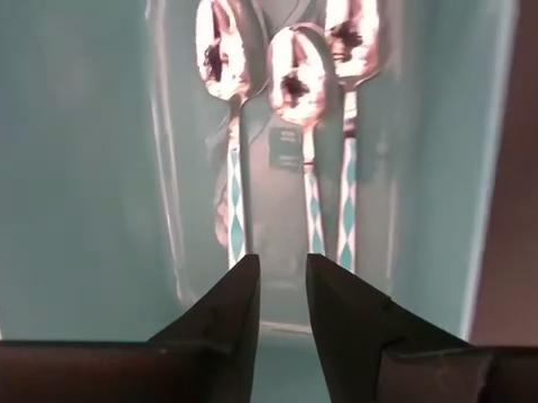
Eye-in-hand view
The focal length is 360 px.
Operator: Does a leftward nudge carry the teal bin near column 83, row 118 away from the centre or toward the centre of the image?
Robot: Away from the centre.
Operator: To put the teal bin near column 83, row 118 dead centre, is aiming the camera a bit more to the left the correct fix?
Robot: Yes.
